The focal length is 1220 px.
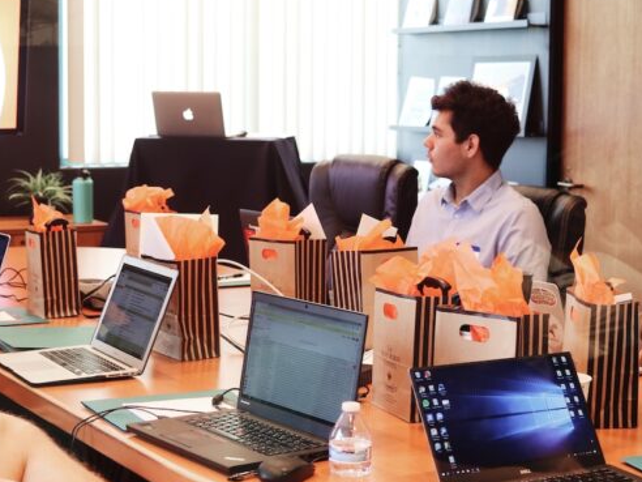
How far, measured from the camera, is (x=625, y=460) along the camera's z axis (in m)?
2.03

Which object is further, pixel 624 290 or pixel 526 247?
pixel 526 247

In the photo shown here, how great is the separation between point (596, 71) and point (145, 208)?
2617mm

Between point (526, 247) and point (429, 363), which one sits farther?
point (526, 247)

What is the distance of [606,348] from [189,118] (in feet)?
12.7

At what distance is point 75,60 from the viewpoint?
6.23 m

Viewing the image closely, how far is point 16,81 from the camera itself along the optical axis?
586 centimetres

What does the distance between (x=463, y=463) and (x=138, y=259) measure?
46.9 inches

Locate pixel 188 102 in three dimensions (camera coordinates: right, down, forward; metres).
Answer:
(-0.64, -0.67, 5.87)

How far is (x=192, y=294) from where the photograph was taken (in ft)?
9.05

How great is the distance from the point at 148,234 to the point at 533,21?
3370 mm

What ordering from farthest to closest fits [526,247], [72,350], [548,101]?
1. [548,101]
2. [526,247]
3. [72,350]

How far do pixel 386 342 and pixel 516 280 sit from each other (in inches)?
11.0

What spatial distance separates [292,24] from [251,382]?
4862 millimetres

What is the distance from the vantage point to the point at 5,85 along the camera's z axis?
5.83 m

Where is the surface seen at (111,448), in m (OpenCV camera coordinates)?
(-0.38, 0.38, 2.23)

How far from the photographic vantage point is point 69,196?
20.1 ft

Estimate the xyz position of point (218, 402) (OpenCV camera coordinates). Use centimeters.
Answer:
(-20, 32, 238)

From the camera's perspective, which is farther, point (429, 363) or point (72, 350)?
point (72, 350)

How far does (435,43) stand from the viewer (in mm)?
6421

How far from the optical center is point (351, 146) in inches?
273

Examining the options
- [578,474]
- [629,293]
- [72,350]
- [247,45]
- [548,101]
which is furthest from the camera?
[247,45]

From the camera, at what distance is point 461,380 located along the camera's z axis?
6.41ft
